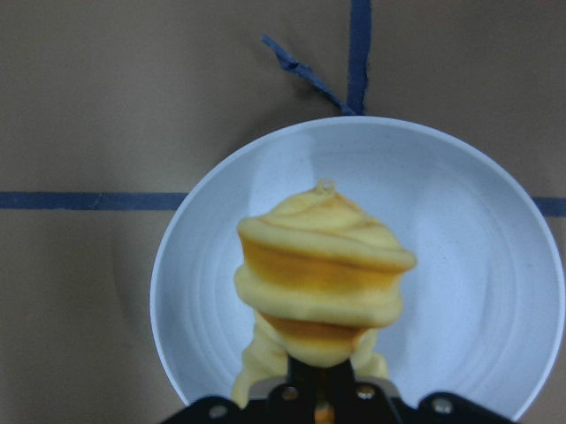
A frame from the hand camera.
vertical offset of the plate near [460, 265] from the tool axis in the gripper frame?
up by 23 millimeters

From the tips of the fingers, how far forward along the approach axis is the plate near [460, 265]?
59 millimeters

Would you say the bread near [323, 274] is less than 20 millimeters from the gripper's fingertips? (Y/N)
N

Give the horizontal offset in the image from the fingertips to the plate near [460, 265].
right by 80 millimeters

